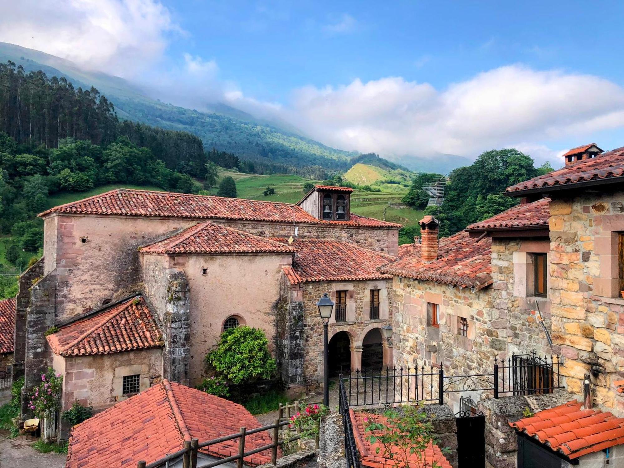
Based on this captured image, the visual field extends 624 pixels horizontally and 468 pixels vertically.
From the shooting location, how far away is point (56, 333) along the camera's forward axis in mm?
15438

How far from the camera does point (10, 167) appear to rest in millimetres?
58281

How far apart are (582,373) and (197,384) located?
44.9 ft

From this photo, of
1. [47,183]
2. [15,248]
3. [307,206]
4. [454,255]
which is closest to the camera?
[454,255]

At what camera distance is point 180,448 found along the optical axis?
7402 mm

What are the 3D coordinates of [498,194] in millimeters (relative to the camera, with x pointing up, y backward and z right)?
(6090, -60219, 28764)

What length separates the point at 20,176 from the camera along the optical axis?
59188 millimetres

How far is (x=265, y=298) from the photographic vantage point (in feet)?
57.0

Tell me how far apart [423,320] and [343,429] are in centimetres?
669

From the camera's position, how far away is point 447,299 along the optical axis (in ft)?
37.2

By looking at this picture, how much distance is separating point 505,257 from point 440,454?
5445 millimetres

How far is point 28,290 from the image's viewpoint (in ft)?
59.2

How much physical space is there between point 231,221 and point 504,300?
13.9 m

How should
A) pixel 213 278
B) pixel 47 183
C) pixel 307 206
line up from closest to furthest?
pixel 213 278
pixel 307 206
pixel 47 183

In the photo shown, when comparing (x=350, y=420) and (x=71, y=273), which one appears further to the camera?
(x=71, y=273)

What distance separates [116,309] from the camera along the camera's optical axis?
16250 millimetres

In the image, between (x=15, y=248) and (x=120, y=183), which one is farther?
(x=120, y=183)

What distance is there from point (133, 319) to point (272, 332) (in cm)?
580

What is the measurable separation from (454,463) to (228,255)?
472 inches

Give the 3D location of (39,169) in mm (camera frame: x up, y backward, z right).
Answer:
(9843, -59625, -41589)

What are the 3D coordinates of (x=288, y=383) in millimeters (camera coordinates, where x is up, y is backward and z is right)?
(-6373, -16625, -1017)

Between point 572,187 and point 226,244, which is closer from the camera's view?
point 572,187

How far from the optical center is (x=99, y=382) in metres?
14.0
